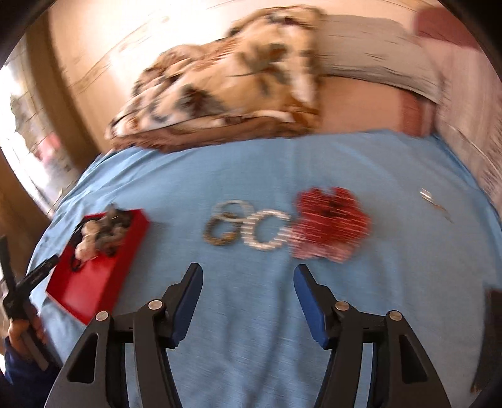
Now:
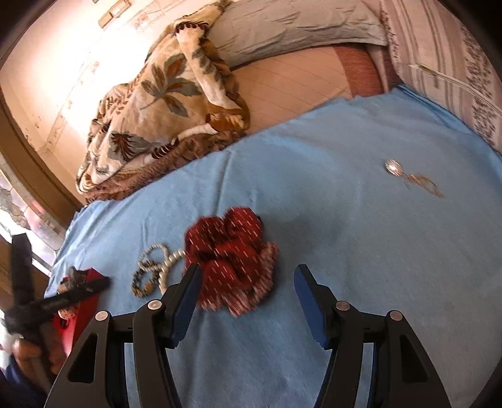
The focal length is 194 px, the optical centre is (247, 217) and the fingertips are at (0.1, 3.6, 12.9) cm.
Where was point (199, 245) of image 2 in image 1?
[323, 204]
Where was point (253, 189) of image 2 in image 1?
[327, 178]
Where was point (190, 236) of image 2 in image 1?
[307, 197]
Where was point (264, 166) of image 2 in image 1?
[335, 164]
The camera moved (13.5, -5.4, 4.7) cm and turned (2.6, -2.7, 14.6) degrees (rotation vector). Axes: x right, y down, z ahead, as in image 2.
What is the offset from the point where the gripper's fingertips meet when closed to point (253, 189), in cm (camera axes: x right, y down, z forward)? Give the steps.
Match in image 1: (327, 178)
Lens distortion: too large to triangulate
Depth ~ 26.4 cm
Right of the camera = (x - centre x) * depth / focal length = (253 - 247) * 26.4 / 194 = 0.8 cm
Down from the camera = (y - centre y) * depth / focal length = (189 - 217) * 26.4 / 194 = -3.8 cm
From the fingertips = (right, down, depth) - fingertips = (0.8, -3.8, 26.4) - (0.1, 3.6, 12.9) = (0.7, -7.4, 13.5) cm
Is that point where the fingertips would close? no
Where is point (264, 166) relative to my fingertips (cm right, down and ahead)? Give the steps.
Match in image 1: (335, 164)
Lens distortion: too large to triangulate
Depth ~ 28.9 cm
Right of the camera ~ 2.6 cm
Down from the camera ~ -7.9 cm
From the fingertips = (right, down, depth) - fingertips = (2.6, -7.9, 28.9) - (0.1, 3.6, 12.9) = (2.5, -11.5, 16.0) cm
Is that point where the fingertips would close? no
